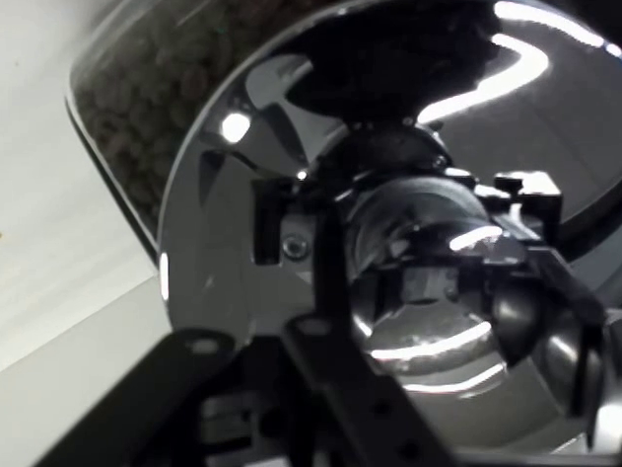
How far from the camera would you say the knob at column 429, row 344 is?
around 16.8 cm
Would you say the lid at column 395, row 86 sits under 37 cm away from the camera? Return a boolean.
true
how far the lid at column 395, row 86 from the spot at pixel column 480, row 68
around 2.0 cm
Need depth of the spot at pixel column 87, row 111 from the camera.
around 21.7 cm
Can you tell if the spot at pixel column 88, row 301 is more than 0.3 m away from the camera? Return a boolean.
true
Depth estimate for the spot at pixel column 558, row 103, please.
around 17.0 cm
